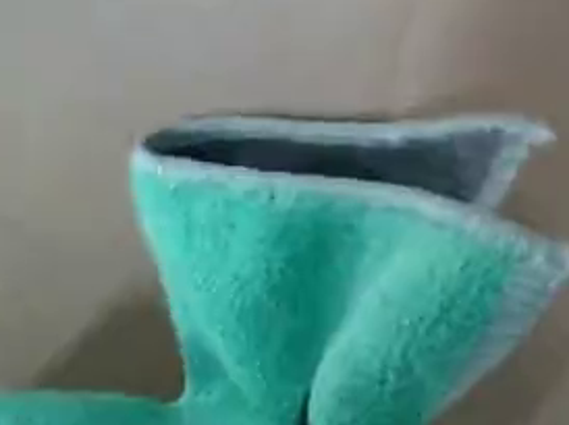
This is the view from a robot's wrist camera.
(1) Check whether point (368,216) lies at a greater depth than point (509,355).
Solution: no
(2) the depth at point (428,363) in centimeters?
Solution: Close to 13.8 cm.
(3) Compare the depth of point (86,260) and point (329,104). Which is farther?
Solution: Point (86,260) is further away.
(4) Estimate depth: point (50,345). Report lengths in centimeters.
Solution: Looks like 23.0 cm.
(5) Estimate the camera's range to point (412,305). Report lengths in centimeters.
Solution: Roughly 14.1 cm.
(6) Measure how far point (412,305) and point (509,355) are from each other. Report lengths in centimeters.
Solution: Close to 5.6 cm.
